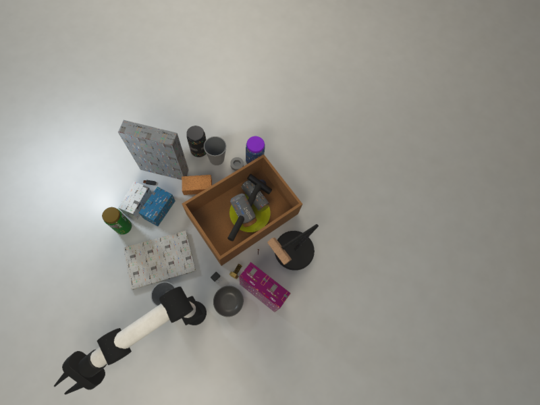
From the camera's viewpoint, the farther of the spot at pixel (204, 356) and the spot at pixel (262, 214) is the spot at pixel (262, 214).
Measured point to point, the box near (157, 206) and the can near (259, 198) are 0.4 m apart.
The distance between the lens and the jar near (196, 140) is 1.4 m.
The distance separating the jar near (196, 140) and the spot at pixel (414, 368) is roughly 1.2 m.
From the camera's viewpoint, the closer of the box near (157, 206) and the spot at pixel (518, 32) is the box near (157, 206).
